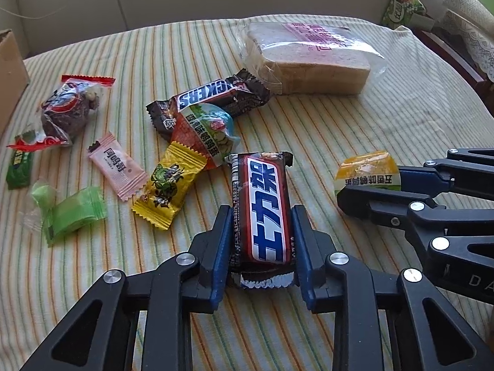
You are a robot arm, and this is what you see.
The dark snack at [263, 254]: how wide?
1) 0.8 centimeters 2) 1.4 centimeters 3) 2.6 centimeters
3
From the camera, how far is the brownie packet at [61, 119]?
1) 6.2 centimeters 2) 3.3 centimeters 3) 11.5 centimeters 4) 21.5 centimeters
3
